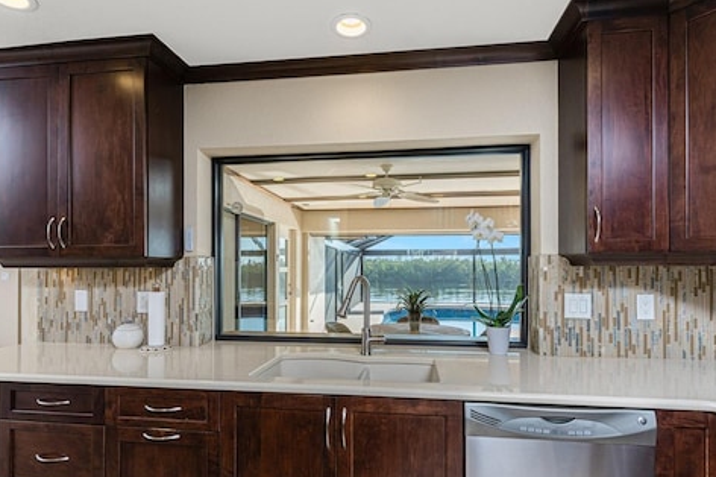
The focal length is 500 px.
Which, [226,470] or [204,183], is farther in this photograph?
[204,183]

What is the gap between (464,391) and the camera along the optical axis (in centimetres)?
171

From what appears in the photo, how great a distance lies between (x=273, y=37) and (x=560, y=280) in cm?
172

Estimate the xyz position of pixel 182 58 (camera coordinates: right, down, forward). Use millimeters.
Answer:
(-863, -881, 2492)

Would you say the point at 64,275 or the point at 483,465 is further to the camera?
the point at 64,275

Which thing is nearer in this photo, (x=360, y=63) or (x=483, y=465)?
(x=483, y=465)

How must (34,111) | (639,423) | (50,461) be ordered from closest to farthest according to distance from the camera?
(639,423), (50,461), (34,111)

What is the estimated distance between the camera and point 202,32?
2.23m

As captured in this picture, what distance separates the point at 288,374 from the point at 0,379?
119cm

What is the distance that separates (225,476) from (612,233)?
176cm

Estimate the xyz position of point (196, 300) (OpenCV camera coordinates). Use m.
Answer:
(-0.85, 0.32, 2.62)

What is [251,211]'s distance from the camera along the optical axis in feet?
9.51

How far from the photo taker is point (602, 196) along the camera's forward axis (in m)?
2.03

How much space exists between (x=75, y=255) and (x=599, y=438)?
230 centimetres

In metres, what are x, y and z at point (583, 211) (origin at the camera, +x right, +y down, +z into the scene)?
(0.92, -0.11, 2.09)

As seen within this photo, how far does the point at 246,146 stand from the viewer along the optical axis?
2.64 metres

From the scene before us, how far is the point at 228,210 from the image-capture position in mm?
2869

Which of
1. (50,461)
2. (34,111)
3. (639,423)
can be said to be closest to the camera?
(639,423)

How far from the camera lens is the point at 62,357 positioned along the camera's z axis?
7.51 ft

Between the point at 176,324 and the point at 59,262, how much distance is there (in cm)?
63

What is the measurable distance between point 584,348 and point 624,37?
1.33m

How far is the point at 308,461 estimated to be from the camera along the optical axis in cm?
179

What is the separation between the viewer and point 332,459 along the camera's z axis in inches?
70.0
